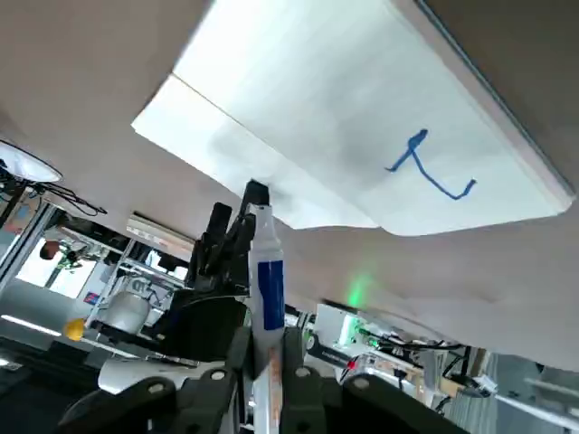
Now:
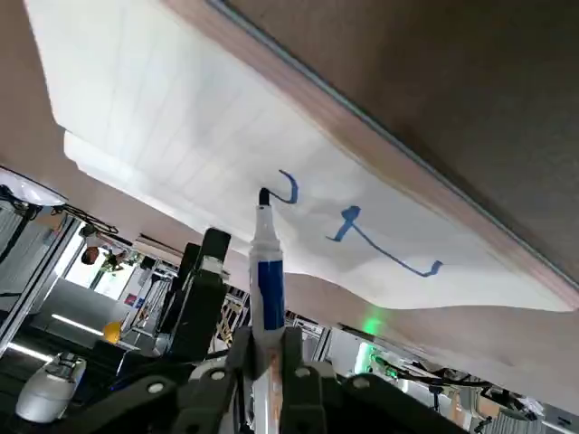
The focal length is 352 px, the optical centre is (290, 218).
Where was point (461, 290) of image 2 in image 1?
[483, 207]
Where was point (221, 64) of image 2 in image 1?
[379, 15]
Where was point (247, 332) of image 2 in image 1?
on the gripper
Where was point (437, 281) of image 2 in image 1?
[465, 201]
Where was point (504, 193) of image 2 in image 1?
[536, 112]
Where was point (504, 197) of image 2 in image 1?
[535, 115]
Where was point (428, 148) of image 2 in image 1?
[494, 79]
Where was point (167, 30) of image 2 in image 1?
out of view
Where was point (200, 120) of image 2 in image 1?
[328, 62]
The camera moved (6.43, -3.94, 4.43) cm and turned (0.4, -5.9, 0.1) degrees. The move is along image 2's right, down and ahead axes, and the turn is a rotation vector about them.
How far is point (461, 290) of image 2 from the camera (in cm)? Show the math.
In image 1: (483, 207)
Lens distortion: small
With the camera's turn undone = (483, 207) rotated by (-0.4, 5.9, -0.1) degrees = (533, 208)
Shift in y = 208 − 290 = -82 px
Pixels from centre = 208 − 218 = -10 px
Depth = (focal length × move down − pixels from centre × move ahead) / shift = (352 × (-3.94) − (-10) × 4.43) / (-82) = (-1386.88 − (-44.3)) / (-82) = -1342.58 / (-82) = 16.4 cm
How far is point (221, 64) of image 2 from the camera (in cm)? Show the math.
In image 1: (379, 15)
Lens distortion: small
With the camera's turn undone = (379, 15) rotated by (-0.4, 5.9, -0.1) degrees = (418, 12)
Shift in x = 418 − 221 = 197 px
Pixels from centre = 418 − 290 = 128 px
Depth = (focal length × move right − pixels from centre × move ahead) / shift = (352 × 6.43 − 128 × 4.43) / 197 = (2263.36 − 567.04) / 197 = 1696.32 / 197 = 8.6 cm
